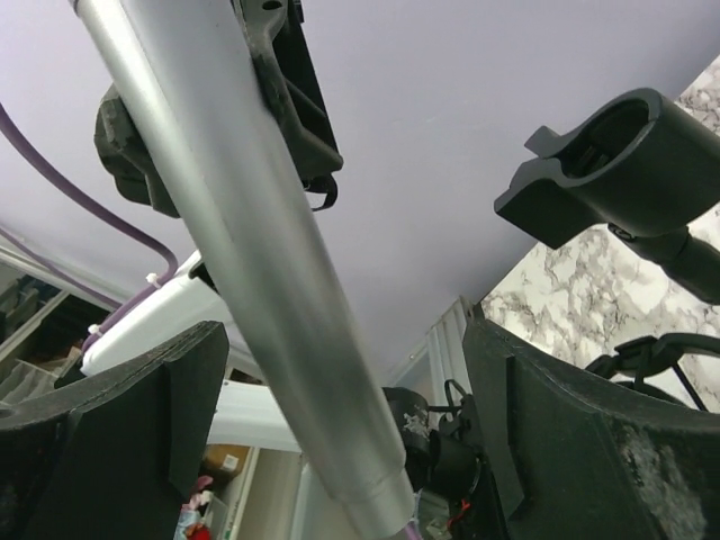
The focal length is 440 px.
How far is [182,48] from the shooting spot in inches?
3.90

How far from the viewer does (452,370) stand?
2.092ft

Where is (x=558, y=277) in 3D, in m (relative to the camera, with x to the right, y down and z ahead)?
(0.236, 0.006, 0.532)

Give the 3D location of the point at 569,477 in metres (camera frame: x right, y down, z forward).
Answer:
(0.036, 0.036, 0.077)

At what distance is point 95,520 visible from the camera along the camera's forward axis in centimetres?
7.6

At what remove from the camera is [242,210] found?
0.363ft

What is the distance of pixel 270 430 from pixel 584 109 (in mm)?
529

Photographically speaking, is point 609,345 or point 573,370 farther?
point 609,345

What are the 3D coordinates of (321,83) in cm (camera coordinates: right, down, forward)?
(-5.3, -23.8, 55.5)

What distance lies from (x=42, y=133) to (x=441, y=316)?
25.26 inches

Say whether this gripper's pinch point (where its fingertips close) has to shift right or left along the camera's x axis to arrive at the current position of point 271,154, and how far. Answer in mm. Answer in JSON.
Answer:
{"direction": "left", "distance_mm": 17}

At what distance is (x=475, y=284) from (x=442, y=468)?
318 millimetres

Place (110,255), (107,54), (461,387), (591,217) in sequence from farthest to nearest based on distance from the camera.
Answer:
1. (110,255)
2. (461,387)
3. (591,217)
4. (107,54)

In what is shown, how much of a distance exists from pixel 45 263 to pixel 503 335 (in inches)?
31.30

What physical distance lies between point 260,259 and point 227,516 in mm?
2313

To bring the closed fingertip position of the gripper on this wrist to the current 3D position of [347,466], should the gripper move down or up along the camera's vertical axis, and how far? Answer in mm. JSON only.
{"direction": "down", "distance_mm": 40}

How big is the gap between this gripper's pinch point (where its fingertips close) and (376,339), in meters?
0.627

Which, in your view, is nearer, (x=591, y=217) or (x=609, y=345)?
(x=591, y=217)

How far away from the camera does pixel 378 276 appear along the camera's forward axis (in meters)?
0.700

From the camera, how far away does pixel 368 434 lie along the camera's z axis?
0.136 m

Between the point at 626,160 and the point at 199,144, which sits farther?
the point at 626,160

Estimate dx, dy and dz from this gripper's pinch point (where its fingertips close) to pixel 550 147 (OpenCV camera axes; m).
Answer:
(0.095, -0.079, 0.059)

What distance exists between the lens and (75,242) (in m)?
0.689

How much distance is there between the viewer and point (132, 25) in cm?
9.8

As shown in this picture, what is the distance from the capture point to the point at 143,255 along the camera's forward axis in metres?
0.696

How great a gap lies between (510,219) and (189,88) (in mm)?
173

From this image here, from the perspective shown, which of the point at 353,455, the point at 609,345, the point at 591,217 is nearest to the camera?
the point at 353,455
